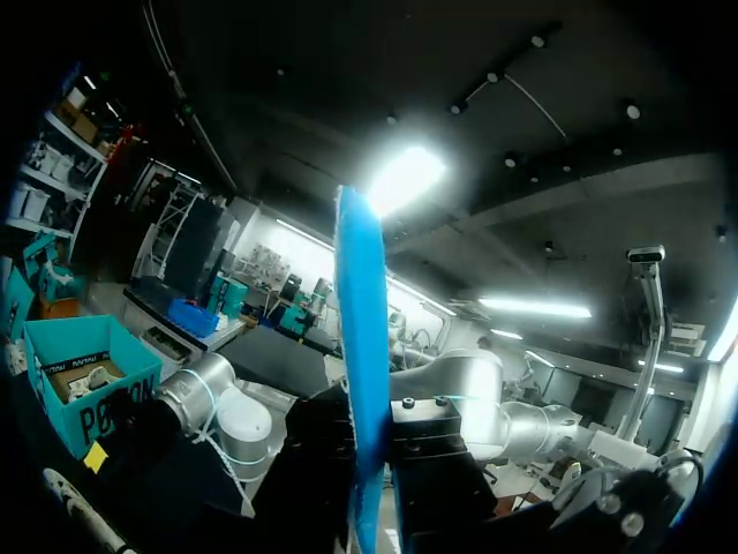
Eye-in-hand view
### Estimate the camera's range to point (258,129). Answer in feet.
9.4

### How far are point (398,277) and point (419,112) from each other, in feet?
11.7

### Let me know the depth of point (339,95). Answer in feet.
6.4

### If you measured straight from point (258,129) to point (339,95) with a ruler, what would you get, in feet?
5.5

